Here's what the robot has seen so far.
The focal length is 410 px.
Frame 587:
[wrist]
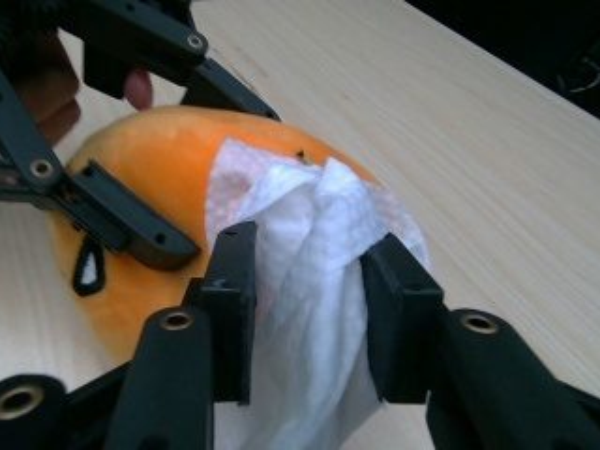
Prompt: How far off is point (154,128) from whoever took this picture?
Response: Maybe 0.113 meters.

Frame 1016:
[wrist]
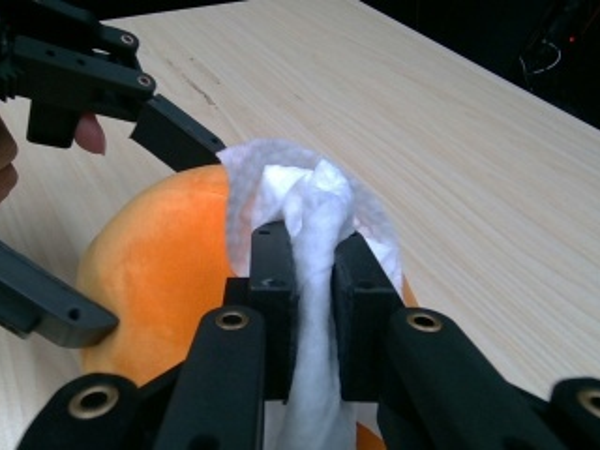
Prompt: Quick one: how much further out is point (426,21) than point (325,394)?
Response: It's 1.381 meters deeper.

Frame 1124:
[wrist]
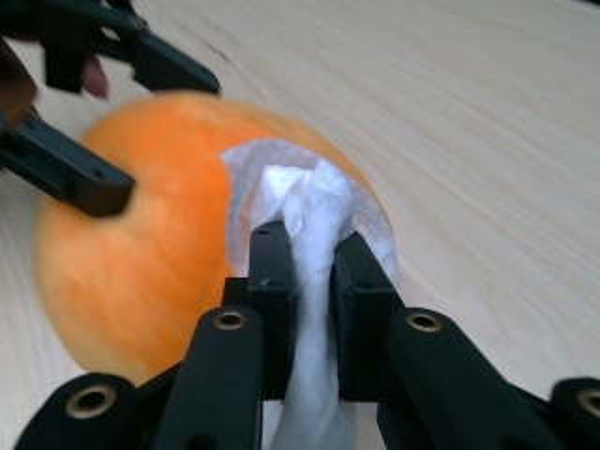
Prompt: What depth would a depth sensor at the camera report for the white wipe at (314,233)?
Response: Depth: 0.093 meters.

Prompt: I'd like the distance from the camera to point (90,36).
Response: Maybe 0.162 meters.

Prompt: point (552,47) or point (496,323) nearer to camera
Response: I'd say point (496,323).

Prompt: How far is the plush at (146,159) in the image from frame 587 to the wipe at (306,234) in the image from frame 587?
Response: I'd say 0.051 meters.

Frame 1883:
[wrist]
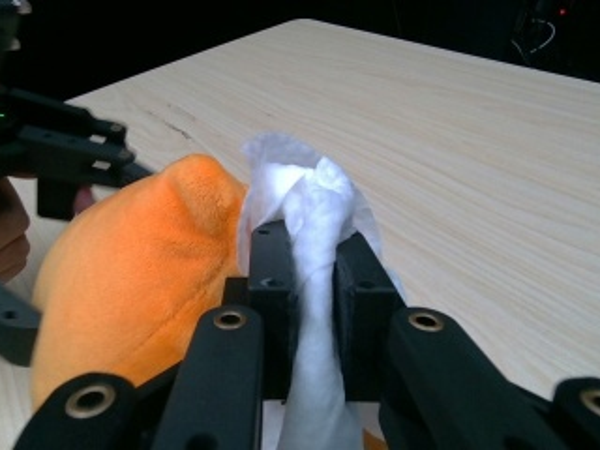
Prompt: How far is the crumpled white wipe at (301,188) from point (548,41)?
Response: The distance is about 1.816 meters.

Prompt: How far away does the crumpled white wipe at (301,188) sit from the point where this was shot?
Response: I'd say 0.109 meters.

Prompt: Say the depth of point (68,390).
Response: It's about 0.053 meters away.

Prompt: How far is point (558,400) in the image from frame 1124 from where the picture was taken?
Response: Roughly 0.057 meters.

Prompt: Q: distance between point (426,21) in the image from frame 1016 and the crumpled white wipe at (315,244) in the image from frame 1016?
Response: The distance is about 1.605 meters.

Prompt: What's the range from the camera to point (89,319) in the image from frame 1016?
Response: About 0.104 meters.

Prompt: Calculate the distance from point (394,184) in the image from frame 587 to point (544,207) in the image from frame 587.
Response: Somewhere around 0.121 meters.

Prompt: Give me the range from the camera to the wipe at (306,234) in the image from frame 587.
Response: I'd say 0.090 meters.

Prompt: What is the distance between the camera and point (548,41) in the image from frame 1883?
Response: Somewhere near 1.552 meters.

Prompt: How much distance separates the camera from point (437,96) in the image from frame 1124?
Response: About 0.317 meters from the camera.

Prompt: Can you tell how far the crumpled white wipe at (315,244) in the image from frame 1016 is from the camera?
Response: Close to 0.091 meters.

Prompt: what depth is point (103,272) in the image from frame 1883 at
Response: It's 0.100 meters away.

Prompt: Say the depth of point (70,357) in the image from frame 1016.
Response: 0.190 meters from the camera.

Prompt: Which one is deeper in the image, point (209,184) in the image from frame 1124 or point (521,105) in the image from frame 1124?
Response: Point (521,105) in the image from frame 1124 is deeper.

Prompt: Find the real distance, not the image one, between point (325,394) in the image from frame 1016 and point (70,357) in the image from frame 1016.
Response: I get 0.164 meters.

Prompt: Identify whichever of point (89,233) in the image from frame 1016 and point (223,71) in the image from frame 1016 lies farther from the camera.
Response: It would be point (223,71) in the image from frame 1016.

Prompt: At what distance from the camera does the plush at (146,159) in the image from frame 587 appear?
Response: The plush at (146,159) in the image from frame 587 sits about 0.108 meters away.

